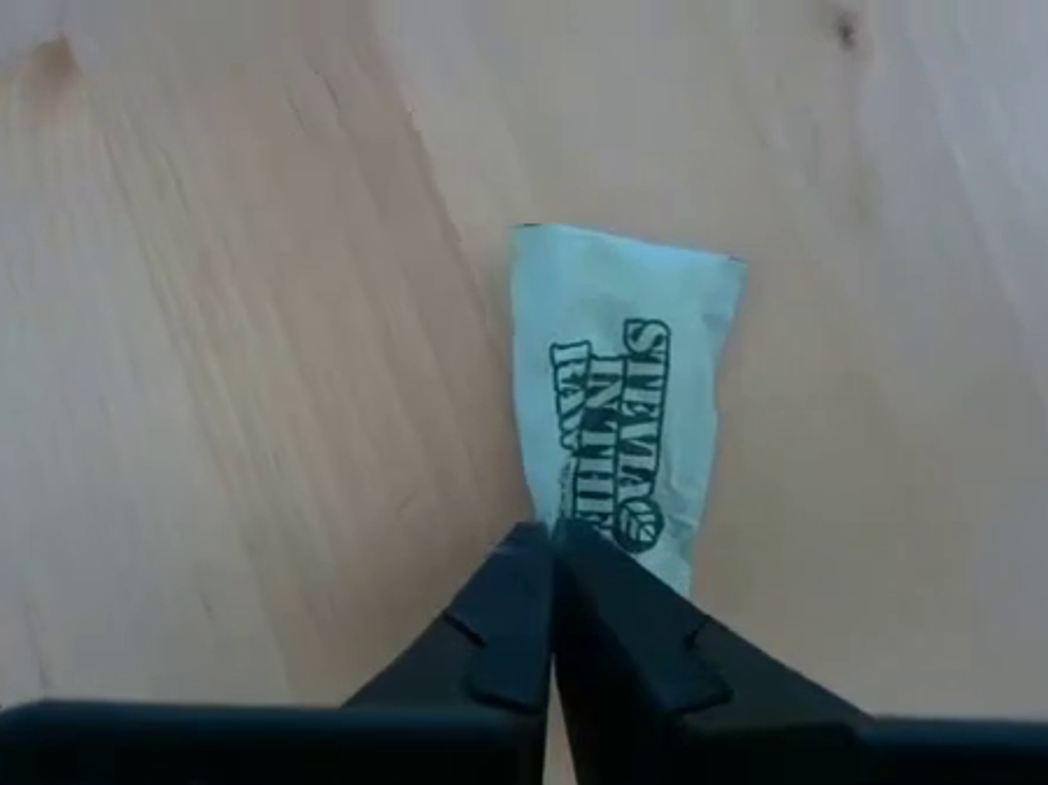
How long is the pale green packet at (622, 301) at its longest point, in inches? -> Around 1.5 inches.
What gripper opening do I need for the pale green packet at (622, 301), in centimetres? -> Around 2.7 centimetres.
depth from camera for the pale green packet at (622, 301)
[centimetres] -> Around 10.1 centimetres.
